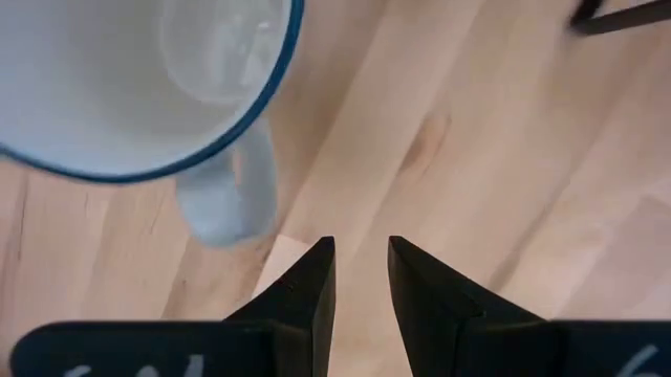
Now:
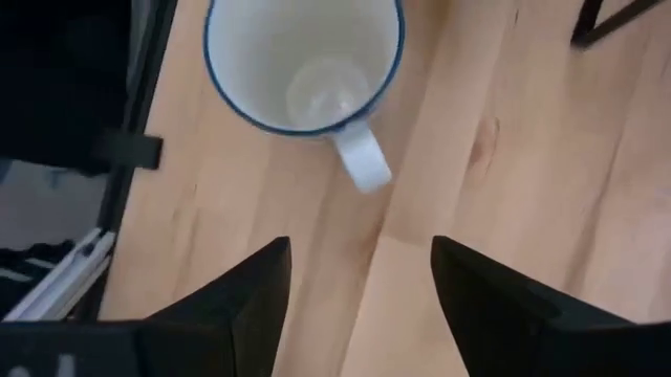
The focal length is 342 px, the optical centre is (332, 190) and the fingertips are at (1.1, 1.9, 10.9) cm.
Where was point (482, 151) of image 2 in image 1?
[422, 150]
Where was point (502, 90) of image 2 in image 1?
[467, 71]
